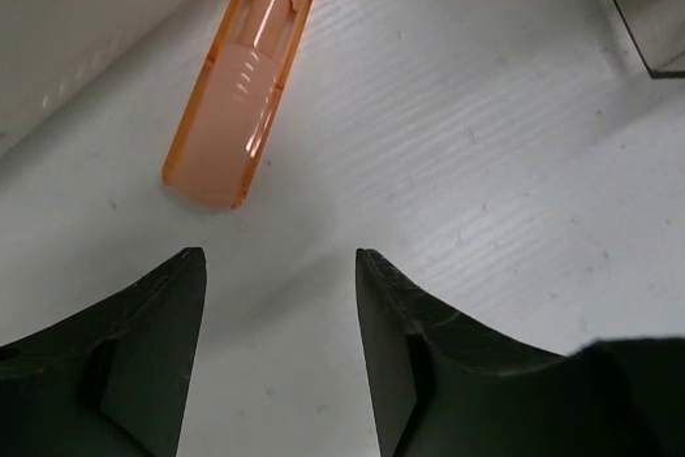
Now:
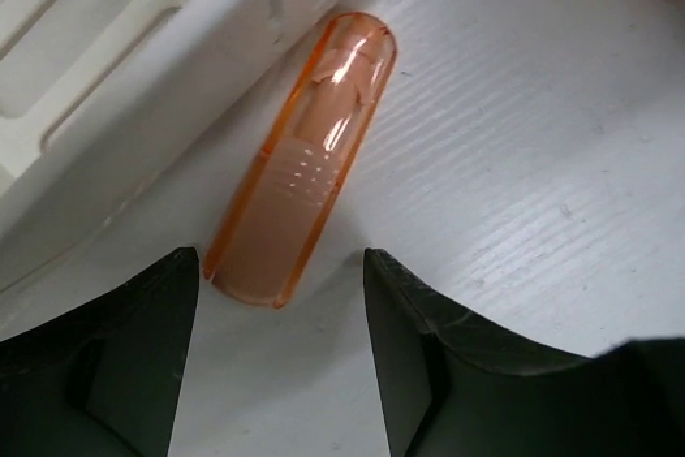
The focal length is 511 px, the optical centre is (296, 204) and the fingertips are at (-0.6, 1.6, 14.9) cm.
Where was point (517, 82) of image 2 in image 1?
[431, 11]
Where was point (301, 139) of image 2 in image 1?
[243, 46]
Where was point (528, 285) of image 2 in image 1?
[435, 200]
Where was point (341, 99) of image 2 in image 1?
[277, 6]
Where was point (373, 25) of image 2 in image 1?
out of view
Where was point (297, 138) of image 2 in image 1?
[240, 45]
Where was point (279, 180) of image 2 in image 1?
[225, 85]
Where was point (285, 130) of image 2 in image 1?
[227, 38]
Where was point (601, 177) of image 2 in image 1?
[502, 107]
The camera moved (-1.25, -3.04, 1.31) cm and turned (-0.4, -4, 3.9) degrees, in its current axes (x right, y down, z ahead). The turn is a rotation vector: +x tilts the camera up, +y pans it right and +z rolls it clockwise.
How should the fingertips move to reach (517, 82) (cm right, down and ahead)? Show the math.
Same point in image 1: (431, 11)
Lens distortion: small
Corrected for the turn = (431, 11) rotated by (0.4, 4, -3.9) degrees = (456, -7)
Parallax in y = -7 - 82 = -89 px
Pixels from centre = -7 - 204 = -211 px
Depth = (focal length × move down - pixels from centre × move ahead) / parallax = (511 × (-3.04) - (-211) × 1.31) / (-89) = (-1553.44 - (-276.41)) / (-89) = -1277.03 / (-89) = 14.3 cm
Right of the camera = (x - centre x) × depth / focal length = (517 - 296) × 14.3 / 511 = 6.2 cm
Down from the camera = (y - centre y) × depth / focal length = (82 - 204) × 14.3 / 511 = -3.4 cm
From the fingertips = (right, down, depth) - fingertips = (6.2, -3.4, 14.3) - (-0.6, 1.6, 14.9) = (6.8, -5.0, -0.6) cm
Between the fingers? no
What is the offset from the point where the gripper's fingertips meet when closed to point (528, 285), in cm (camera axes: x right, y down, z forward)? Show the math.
Same point in image 1: (435, 200)
Lens distortion: small
Corrected for the turn = (435, 200) rotated by (0.4, 4, -3.9) degrees = (473, 185)
Parallax in y = 185 - 285 = -100 px
Pixels from centre = 185 - 204 = -19 px
Depth = (focal length × move down - pixels from centre × move ahead) / parallax = (511 × (-3.04) - (-19) × 1.31) / (-100) = (-1553.44 - (-24.89)) / (-100) = -1528.55 / (-100) = 15.3 cm
Right of the camera = (x - centre x) × depth / focal length = (528 - 296) × 15.3 / 511 = 6.9 cm
Down from the camera = (y - centre y) × depth / focal length = (285 - 204) × 15.3 / 511 = 2.4 cm
From the fingertips = (right, down, depth) - fingertips = (6.9, 2.4, 15.3) - (-0.6, 1.6, 14.9) = (7.5, 0.8, 0.4) cm
Between the fingers? no
